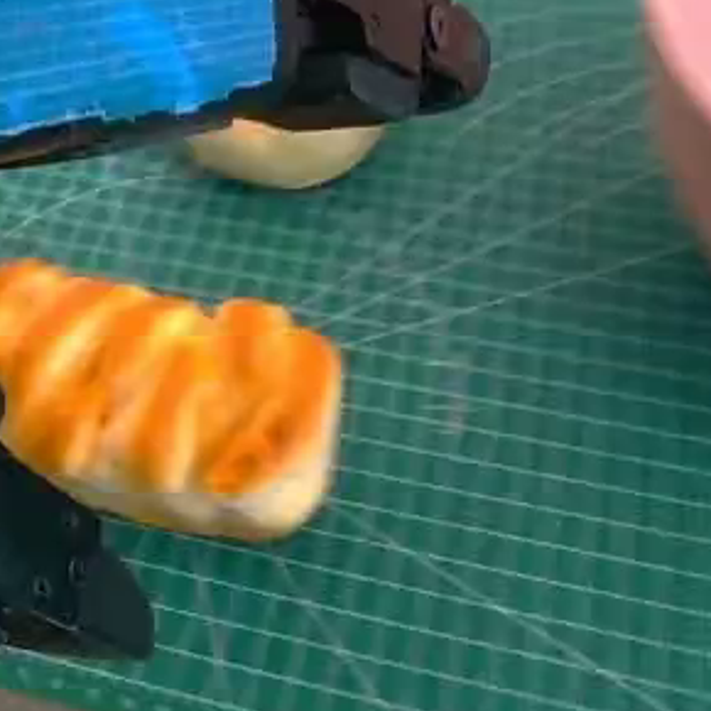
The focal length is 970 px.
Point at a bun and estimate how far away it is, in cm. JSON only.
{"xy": [175, 415], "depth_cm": 23.5}
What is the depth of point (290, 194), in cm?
32.8
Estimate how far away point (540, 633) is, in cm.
23.8
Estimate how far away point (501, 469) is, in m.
0.265
